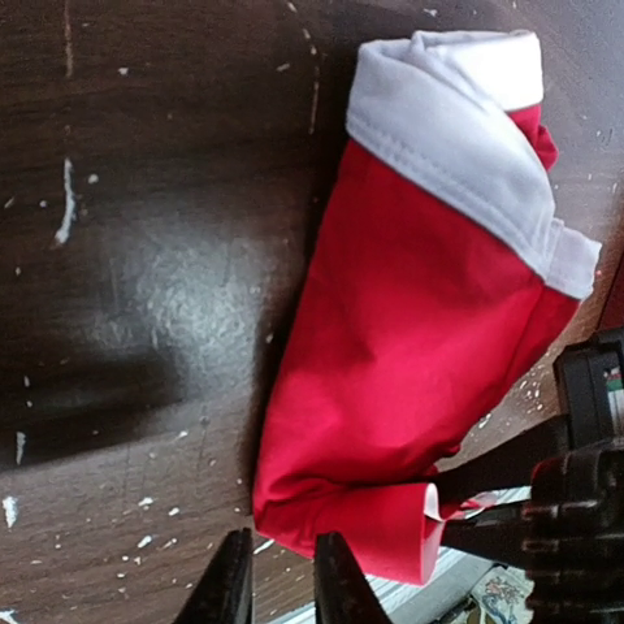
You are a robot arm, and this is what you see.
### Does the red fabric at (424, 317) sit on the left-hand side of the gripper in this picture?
No

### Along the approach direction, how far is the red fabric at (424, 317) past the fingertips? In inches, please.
Something like 1.2 inches.

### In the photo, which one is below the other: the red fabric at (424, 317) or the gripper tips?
In the photo, the gripper tips are below the red fabric at (424, 317).

